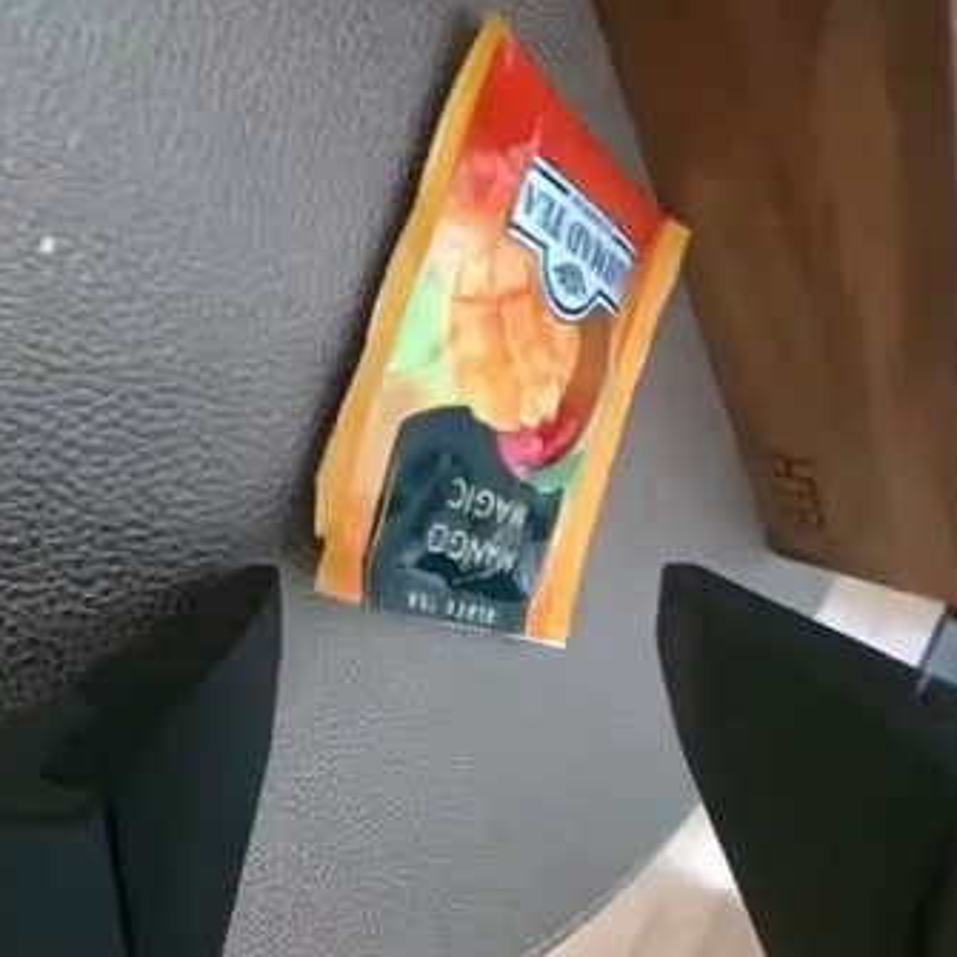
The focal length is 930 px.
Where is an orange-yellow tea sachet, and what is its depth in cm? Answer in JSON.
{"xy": [538, 252], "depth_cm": 12.3}
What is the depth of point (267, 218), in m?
0.10
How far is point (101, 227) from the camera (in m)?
0.09
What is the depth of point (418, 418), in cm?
11.5
